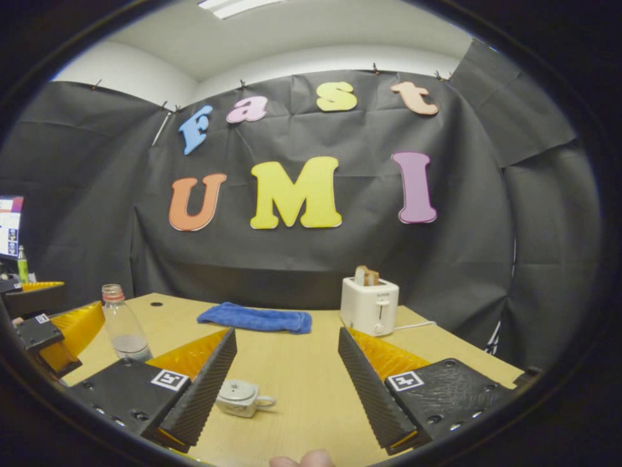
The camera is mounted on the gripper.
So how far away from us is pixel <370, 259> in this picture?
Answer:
0.720 m
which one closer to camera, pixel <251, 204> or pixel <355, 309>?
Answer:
pixel <355, 309>
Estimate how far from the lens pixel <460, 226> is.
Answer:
0.644 m
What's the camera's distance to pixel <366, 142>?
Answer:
0.763 m
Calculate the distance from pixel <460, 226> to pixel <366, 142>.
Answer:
0.531 m
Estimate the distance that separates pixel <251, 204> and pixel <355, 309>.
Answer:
0.597 m
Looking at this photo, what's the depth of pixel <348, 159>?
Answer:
0.768 m
